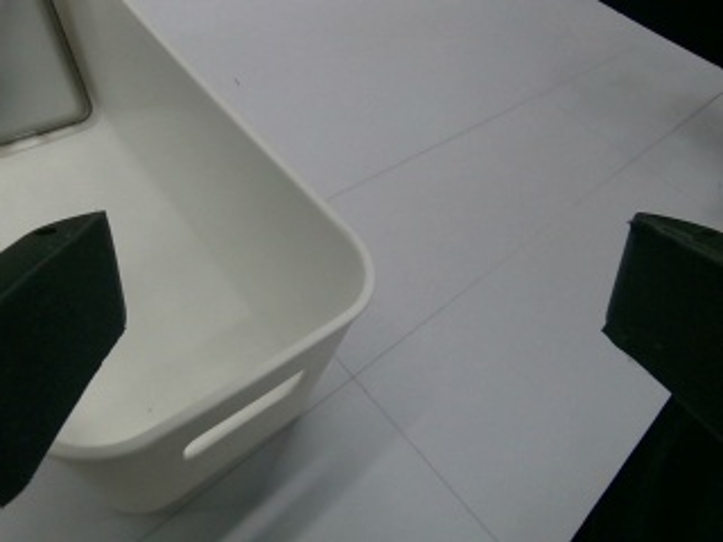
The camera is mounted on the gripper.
what is distance of the white bin at x=197, y=281 to the camera
Roughly is fine.
=> 23 cm.
If I drew a straight line from the white bin at x=197, y=281 to the spot at x=448, y=147, how long would it be? Roughly is fine.
=> 20 cm.
Could you estimate how far the spot at x=251, y=32 is from the camera? Roughly is fine.
=> 38 cm.
Say which is more distant from the camera: the spot at x=428, y=513 or the spot at x=448, y=147.
=> The spot at x=448, y=147.
Find the difference in distance from the camera, the spot at x=595, y=292 versus the spot at x=514, y=477. Roughly is fine.
=> 8 cm.
